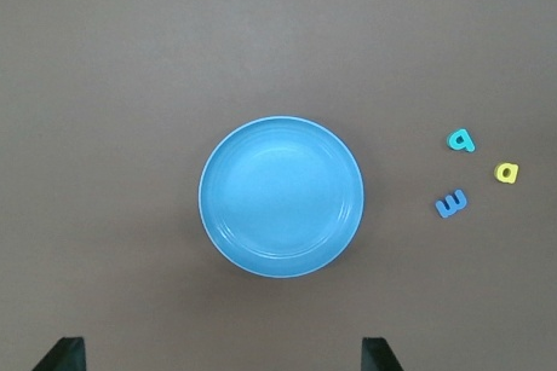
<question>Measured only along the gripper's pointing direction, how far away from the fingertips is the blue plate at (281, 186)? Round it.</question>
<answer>Along where the gripper points, the separation between its tips and the blue plate is 42 centimeters.</answer>
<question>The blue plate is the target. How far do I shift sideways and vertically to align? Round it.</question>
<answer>To line the gripper up with the blue plate, it should move 4 centimeters right and 1 centimeter up.</answer>
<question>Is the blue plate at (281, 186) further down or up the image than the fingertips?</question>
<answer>In the image, the blue plate at (281, 186) appears further up.</answer>
